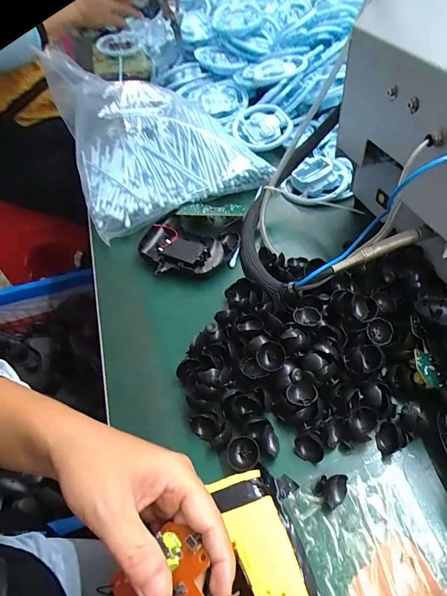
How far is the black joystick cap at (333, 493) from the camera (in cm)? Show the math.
Endpoints: (331, 476), (330, 511)
True size: about 2.9 cm
Size in pixels = sqrt((331 - 330)^2 + (511 - 476)^2) = 35 px
Focal length: about 360 px
Distance = focal length * true size / size in pixels = 360 * 2.9 / 35 = 29.8 cm
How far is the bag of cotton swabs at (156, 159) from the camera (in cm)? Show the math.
Endpoints: (52, 49), (123, 237)
True size: about 30.7 cm
Size in pixels = sqrt((123 - 52)^2 + (237 - 49)^2) = 201 px
Distance = focal length * true size / size in pixels = 360 * 30.7 / 201 = 55.0 cm
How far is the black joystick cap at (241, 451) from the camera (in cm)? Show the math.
Endpoints: (243, 435), (243, 471)
True size: about 3.1 cm
Size in pixels = 471 - 435 = 36 px
Distance = focal length * true size / size in pixels = 360 * 3.1 / 36 = 31.0 cm
